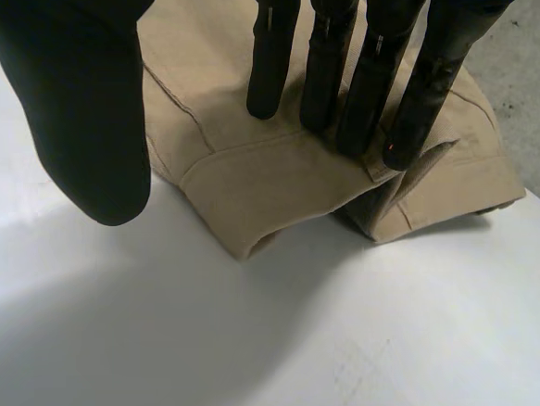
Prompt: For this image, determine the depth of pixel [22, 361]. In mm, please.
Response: 88

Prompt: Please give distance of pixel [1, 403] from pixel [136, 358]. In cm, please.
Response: 3.0

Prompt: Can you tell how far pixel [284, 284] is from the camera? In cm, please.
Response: 14.9

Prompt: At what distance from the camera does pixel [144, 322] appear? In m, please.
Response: 0.110

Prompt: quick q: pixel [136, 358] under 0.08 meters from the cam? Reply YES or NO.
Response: NO

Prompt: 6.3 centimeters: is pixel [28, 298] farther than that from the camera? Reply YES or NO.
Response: YES

